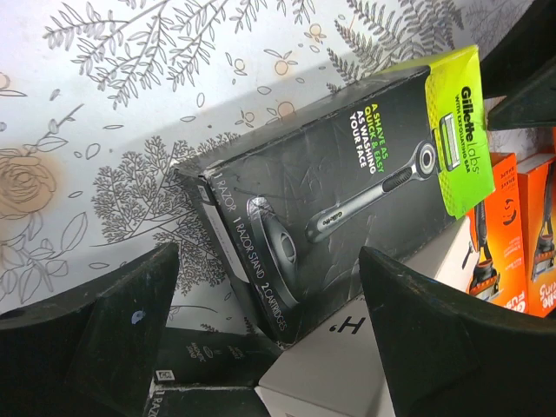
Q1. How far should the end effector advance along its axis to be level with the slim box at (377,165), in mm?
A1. 50

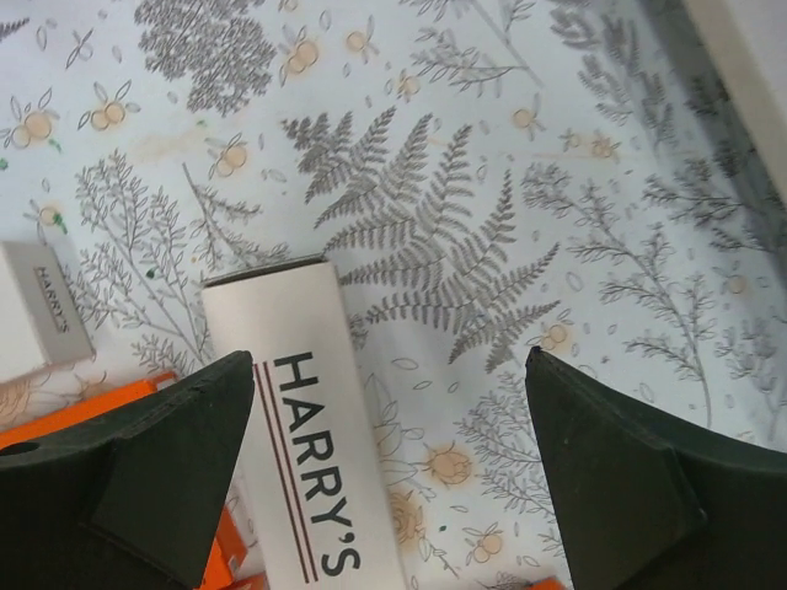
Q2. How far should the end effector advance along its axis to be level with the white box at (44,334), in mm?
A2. 36

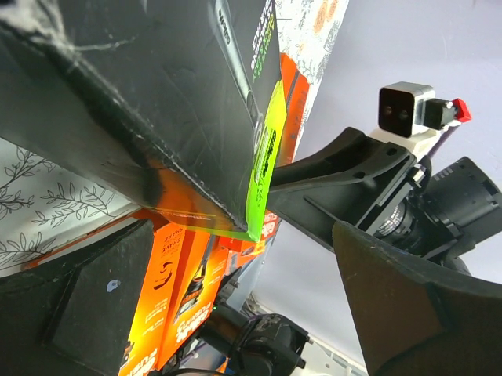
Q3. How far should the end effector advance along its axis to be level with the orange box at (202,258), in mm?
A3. 54

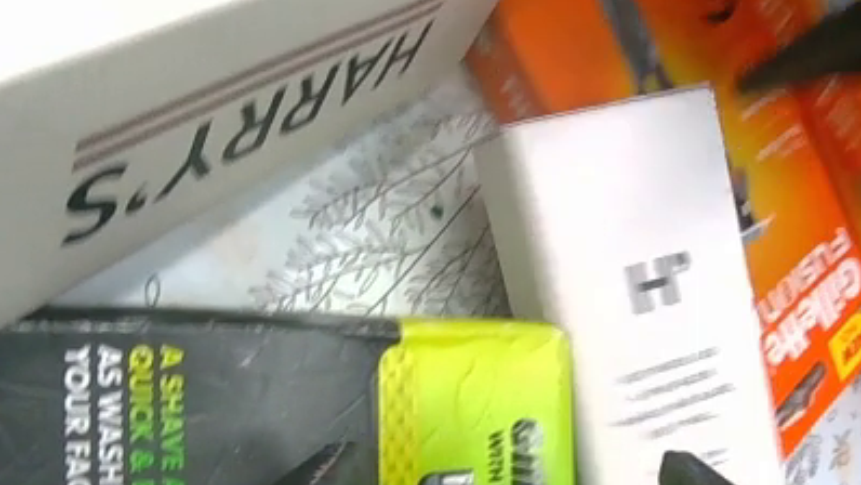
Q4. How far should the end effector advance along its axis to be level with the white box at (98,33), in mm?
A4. 14

